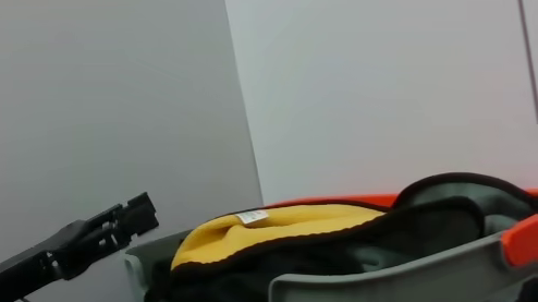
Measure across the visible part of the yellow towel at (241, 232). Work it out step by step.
True size ≈ 16.1 cm
Opposite edges: (177, 249), (353, 205)
Size in pixels = √((353 - 177)² + (249 - 205)²) = 181 px
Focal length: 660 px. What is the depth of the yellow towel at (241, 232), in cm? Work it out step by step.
Depth = focal length · true size / size in pixels = 660 · 16.1 / 181 = 58.7 cm
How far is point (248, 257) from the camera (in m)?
0.490
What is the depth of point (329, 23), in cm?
71.5
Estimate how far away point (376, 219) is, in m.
0.482
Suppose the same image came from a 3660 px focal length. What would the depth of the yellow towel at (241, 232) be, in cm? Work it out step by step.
Depth = focal length · true size / size in pixels = 3660 · 16.1 / 181 = 325.6 cm
